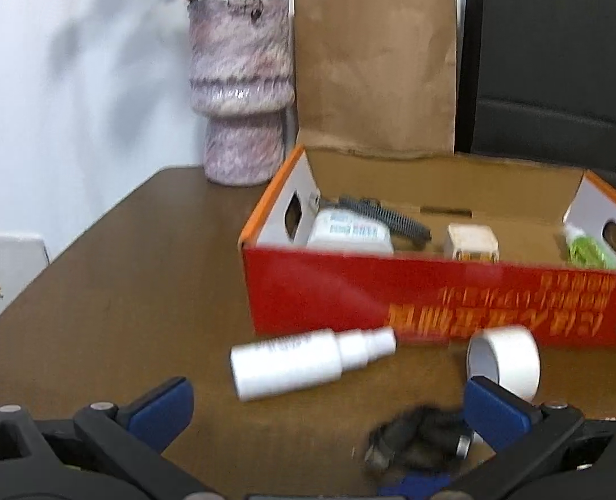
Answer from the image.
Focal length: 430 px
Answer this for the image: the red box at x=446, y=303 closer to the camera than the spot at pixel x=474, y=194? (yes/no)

yes

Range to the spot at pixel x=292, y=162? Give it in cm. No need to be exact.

39cm

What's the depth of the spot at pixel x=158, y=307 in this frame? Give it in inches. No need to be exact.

12in

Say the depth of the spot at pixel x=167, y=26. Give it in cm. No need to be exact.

56cm

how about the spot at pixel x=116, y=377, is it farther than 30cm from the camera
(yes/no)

no

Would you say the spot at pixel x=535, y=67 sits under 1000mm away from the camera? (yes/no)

yes

